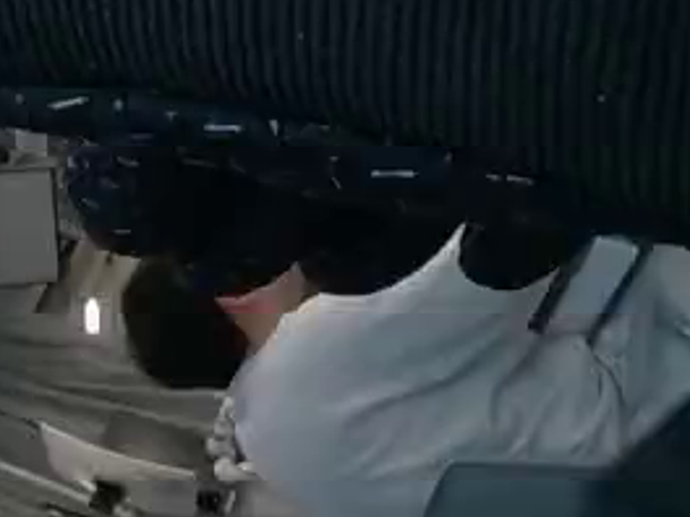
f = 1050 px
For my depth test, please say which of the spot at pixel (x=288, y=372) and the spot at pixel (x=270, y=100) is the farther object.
The spot at pixel (x=288, y=372).
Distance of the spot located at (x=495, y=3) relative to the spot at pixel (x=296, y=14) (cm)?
2.2 cm.
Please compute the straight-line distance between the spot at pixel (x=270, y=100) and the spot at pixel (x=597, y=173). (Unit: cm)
3.9 cm.
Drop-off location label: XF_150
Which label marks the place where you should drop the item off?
The drop-off location is labelled XF_150.
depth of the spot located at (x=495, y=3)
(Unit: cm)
12.3 cm.
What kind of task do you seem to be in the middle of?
Possibly handling fabric or clothing
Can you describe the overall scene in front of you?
Dark, ribbed material fills the top of the view, with a dark navy band flecked with white along its lower edge. Below it is what looks like a person with dark hair in a white top, appearing sideways in the view. The background on the left is greyish and blurry, and the lighting is dim.
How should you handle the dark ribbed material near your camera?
Gently, without snagging or pulling hard
